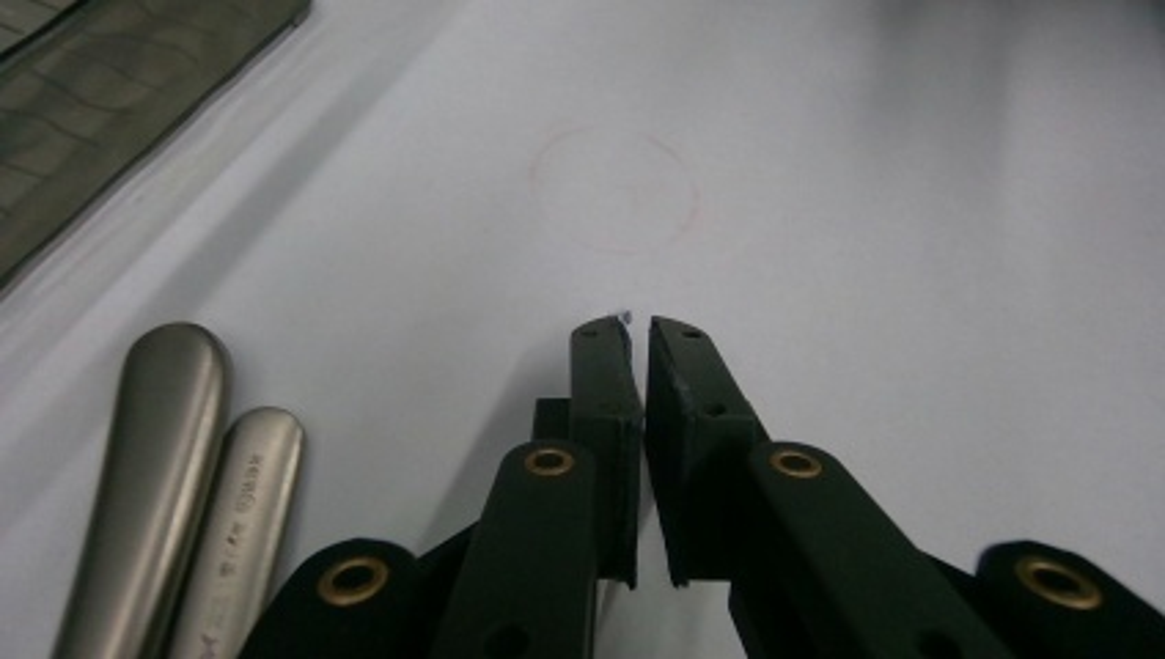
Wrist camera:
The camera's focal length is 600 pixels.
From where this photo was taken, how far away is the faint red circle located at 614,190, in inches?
approximately 5.6in
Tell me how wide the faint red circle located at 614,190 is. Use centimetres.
approximately 3.8cm
